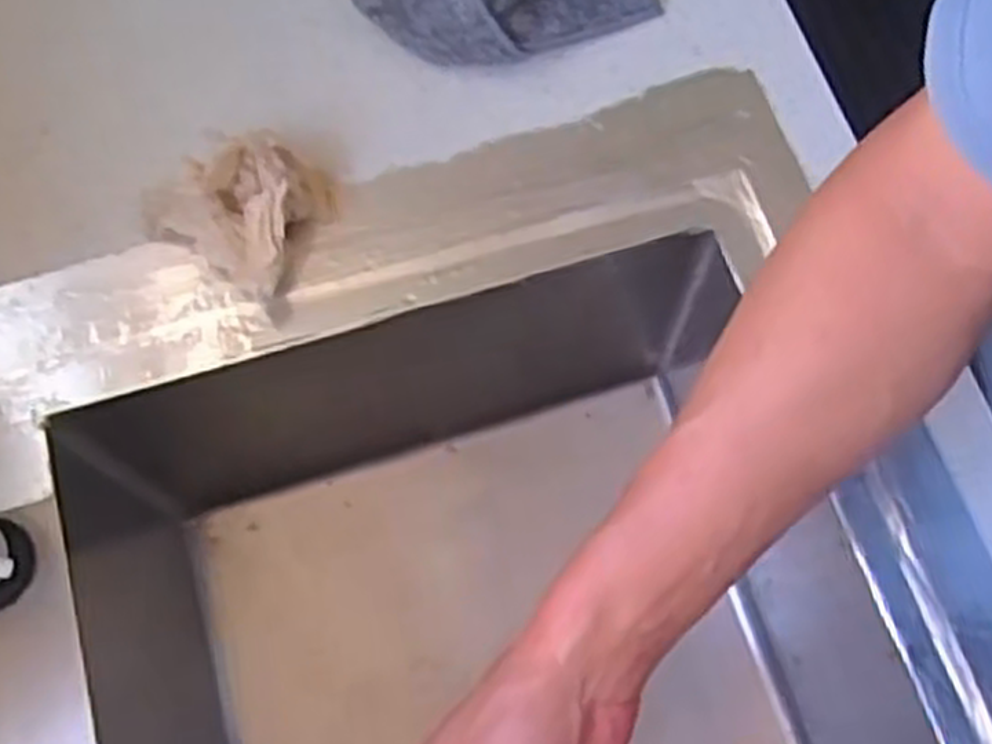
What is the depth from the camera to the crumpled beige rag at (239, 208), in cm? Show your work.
Opposite edges: (145, 201), (286, 292)
Actual size across the view ≈ 8.4 cm
Size in the image = √((286 − 145)² + (292 − 201)²) = 168 px
Focal length ≈ 1100 px
Depth = focal length × actual size ÷ size in the image = 1100 × 8.4 ÷ 168 = 55.0 cm
